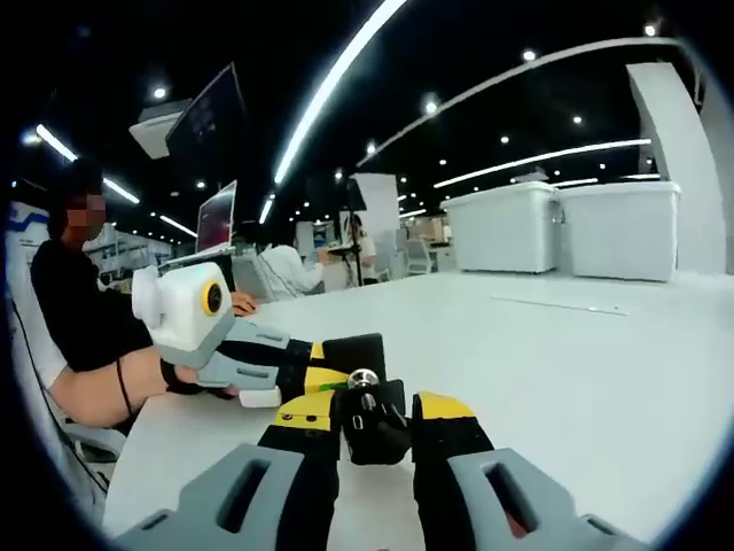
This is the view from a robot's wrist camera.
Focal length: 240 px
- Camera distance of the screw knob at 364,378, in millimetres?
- 159 millimetres.
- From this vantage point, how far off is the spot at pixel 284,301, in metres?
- 0.669 metres.
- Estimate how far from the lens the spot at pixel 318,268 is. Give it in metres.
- 1.760 metres.
